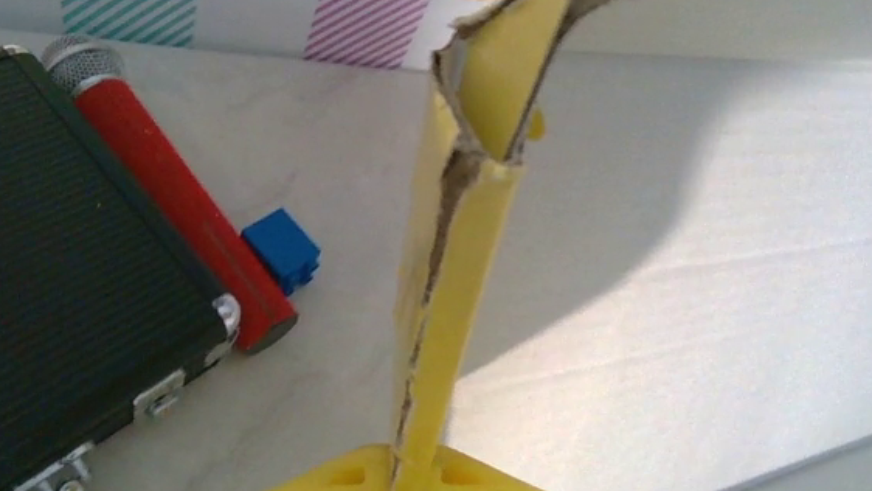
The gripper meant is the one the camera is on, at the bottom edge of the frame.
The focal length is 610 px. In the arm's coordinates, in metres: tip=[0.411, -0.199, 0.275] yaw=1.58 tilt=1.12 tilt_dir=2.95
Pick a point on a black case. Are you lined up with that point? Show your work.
Black case: at (22, 283)
Spot straight below the gripper: below the picture
Offset right in the picture ≈ -0.106 m
Offset up in the picture ≈ 0.121 m
Picture right, in the arm's axes = (cos(yaw), sin(yaw)) = (cos(1.58), sin(1.58)) = (-0.009, 1.000)
Picture up, in the arm's axes = (-sin(yaw), cos(yaw)) = (-1.000, -0.009)
Move = offset right × picture right + offset up × picture up = -0.106 × (-0.009, 1.000) + 0.121 × (-1.000, -0.009) = (-0.120, -0.107) m
New position = tip + move = (0.411, -0.199) + (-0.120, -0.107) = (0.291, -0.306) m
Length of the move = √((-0.120)² + (-0.107)²) = 0.161 m
Lined up (within 0.02 m)? 0.161 ≥ 0.02, so no
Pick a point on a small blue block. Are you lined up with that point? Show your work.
Small blue block: at (284, 250)
Spot straight below the gripper: below the picture
Offset right in the picture ≈ 0.012 m
Offset up in the picture ≈ 0.189 m
Picture right, in the arm's axes = (cos(yaw), sin(yaw)) = (cos(1.58), sin(1.58)) = (-0.009, 1.000)
Picture up, in the arm's axes = (-sin(yaw), cos(yaw)) = (-1.000, -0.009)
Move = offset right × picture right + offset up × picture up = 0.012 × (-0.009, 1.000) + 0.189 × (-1.000, -0.009) = (-0.189, 0.010) m
New position = tip + move = (0.411, -0.199) + (-0.189, 0.010) = (0.222, -0.189) m
Length of the move = √((-0.189)² + 0.010²) = 0.189 m
Lined up (within 0.02 m)? 0.189 ≥ 0.02, so no
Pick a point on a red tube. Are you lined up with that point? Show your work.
Red tube: at (176, 210)
Spot straight below the gripper: below the picture
Offset right in the picture ≈ -0.052 m
Offset up in the picture ≈ 0.195 m
Picture right, in the arm's axes = (cos(yaw), sin(yaw)) = (cos(1.58), sin(1.58)) = (-0.009, 1.000)
Picture up, in the arm's axes = (-sin(yaw), cos(yaw)) = (-1.000, -0.009)
Move = offset right × picture right + offset up × picture up = -0.052 × (-0.009, 1.000) + 0.195 × (-1.000, -0.009) = (-0.195, -0.054) m
New position = tip + move = (0.411, -0.199) + (-0.195, -0.054) = (0.216, -0.253) m
Length of the move = √((-0.195)² + (-0.054)²) = 0.202 m
Lined up (within 0.02 m)? 0.202 ≥ 0.02, so no
